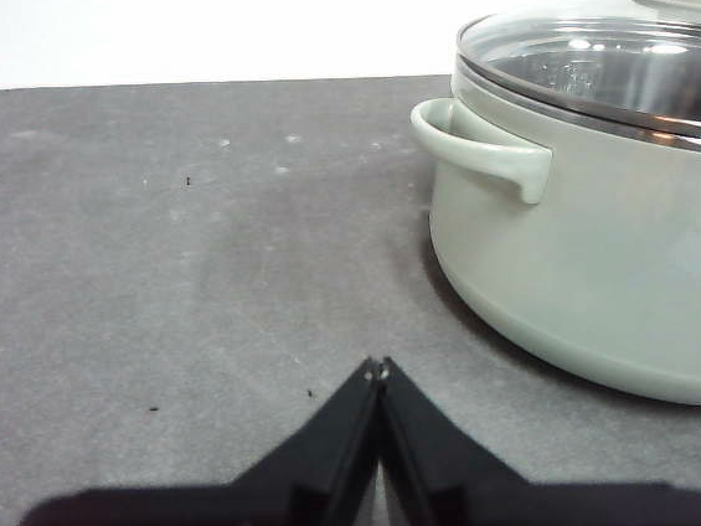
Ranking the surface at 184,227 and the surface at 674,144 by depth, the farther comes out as the surface at 184,227.
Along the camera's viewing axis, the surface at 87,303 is 33.3 cm out.
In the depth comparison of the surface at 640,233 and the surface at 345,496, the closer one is the surface at 345,496.
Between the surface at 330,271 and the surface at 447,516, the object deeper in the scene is the surface at 330,271.
